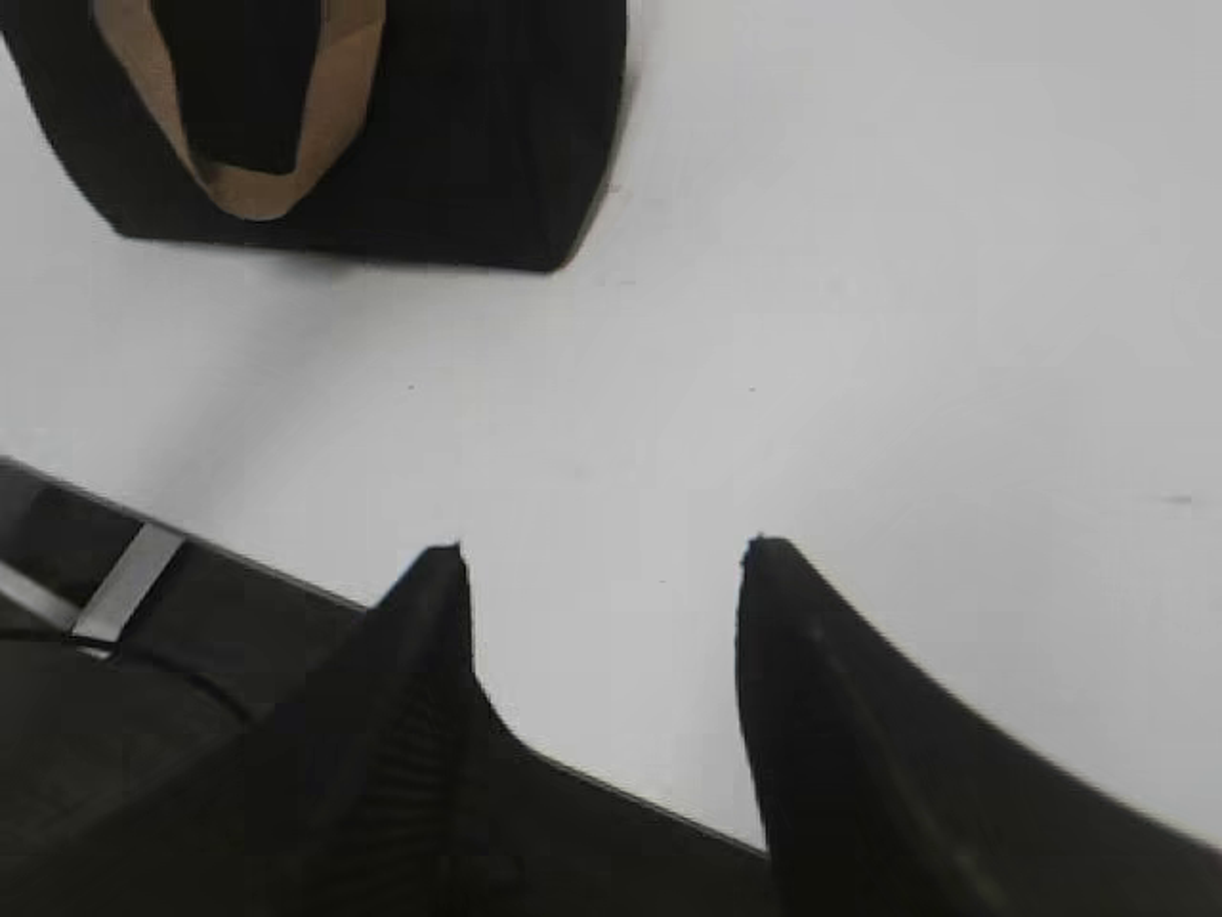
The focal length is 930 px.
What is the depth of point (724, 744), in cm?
31.8
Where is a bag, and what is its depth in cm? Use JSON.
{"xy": [440, 134], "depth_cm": 38.2}
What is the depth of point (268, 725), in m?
0.078
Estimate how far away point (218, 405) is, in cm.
41.4
